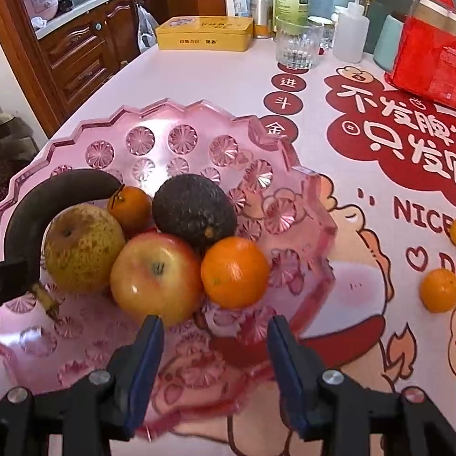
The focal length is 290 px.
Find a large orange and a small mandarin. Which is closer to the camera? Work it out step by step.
Large orange: at (235, 272), depth ~ 16.8 cm
Small mandarin: at (130, 209), depth ~ 23.3 cm
Depths: 16.8 < 23.3
Closer: large orange
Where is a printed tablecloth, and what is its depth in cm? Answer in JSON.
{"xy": [425, 150], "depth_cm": 30.7}
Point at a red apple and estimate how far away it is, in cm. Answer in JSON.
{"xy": [156, 277], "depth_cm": 17.7}
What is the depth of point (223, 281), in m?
0.170
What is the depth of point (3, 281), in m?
0.094
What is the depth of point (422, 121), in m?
0.342
